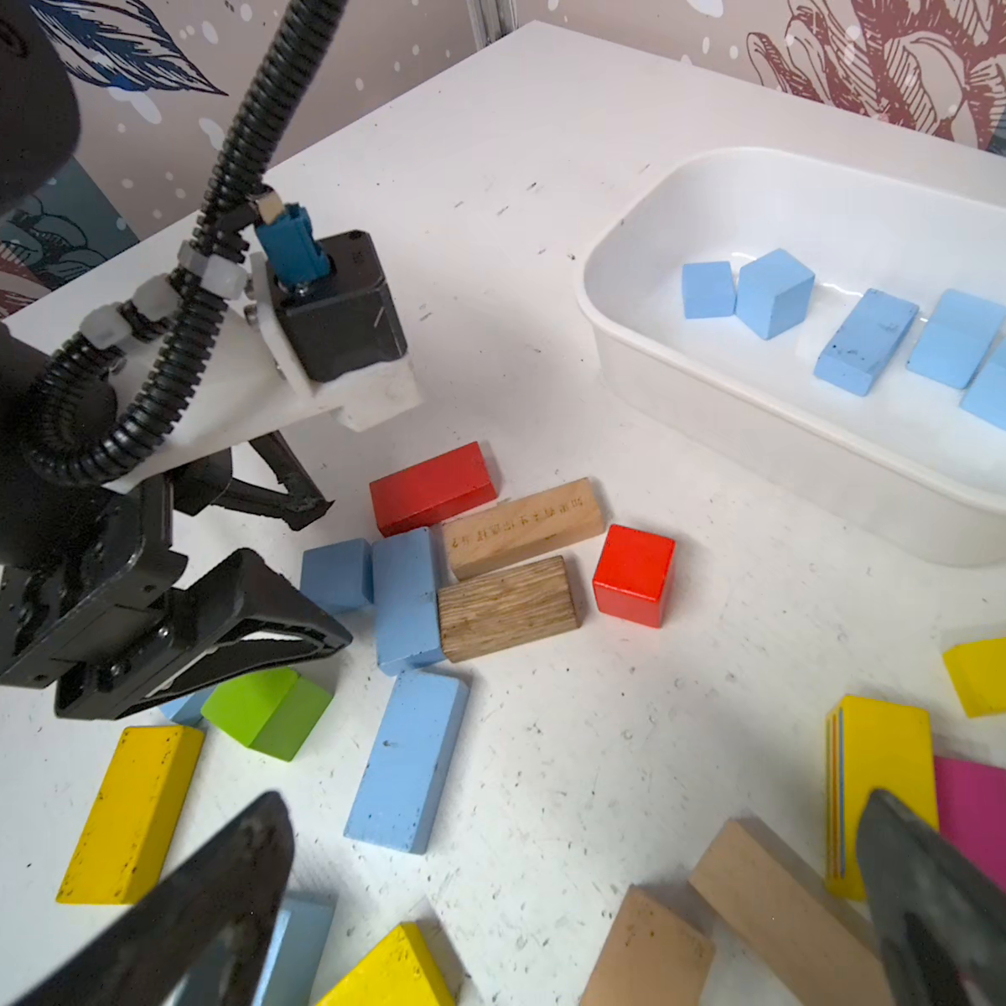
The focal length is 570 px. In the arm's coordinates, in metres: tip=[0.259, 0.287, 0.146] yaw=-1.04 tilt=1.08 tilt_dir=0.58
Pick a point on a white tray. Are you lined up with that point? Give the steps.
White tray: at (778, 438)
Going straight down, the gripper lands at: (612, 877)
Gap right in the image ≈ 0.079 m
Gap up in the image ≈ 0.148 m
Image right, in the arm's axes = (cos(yaw), sin(yaw)) = (cos(-1.04), sin(-1.04)) = (0.506, -0.862)
Image up, in the arm's axes = (-sin(yaw), cos(yaw)) = (0.862, 0.506)
Move = gap right × image right + gap up × image up = 0.079 × (0.506, -0.862) + 0.148 × (0.862, 0.506) = (0.168, 0.007) m
Goal = tip + move = (0.259, 0.287) + (0.168, 0.007) = (0.427, 0.294) m
Length of the move = √(0.168² + 0.007²) = 0.168 m
Lined up (within 0.02 m)? 0.168 ≥ 0.02, so no
